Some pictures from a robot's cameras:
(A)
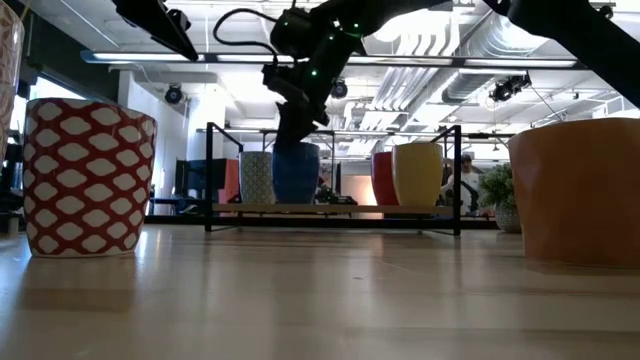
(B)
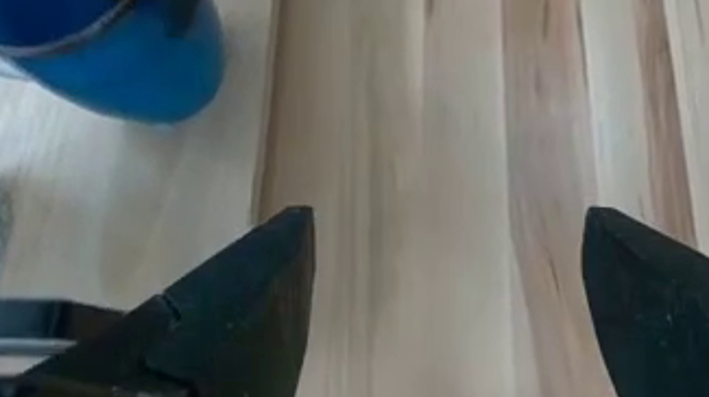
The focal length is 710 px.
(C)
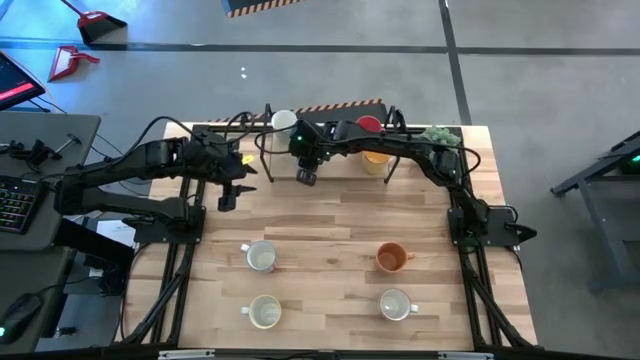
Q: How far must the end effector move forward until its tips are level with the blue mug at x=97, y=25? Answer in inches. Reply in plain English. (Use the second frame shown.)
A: Along the tool axis, the blue mug at x=97, y=25 sits beyond the tool tip by 6.0 inches.
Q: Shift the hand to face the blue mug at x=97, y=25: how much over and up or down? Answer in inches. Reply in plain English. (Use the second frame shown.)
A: Aiming the tool tip at the blue mug at x=97, y=25 without moving forward requires 4.6 inches to the left and 0.0 inches up.
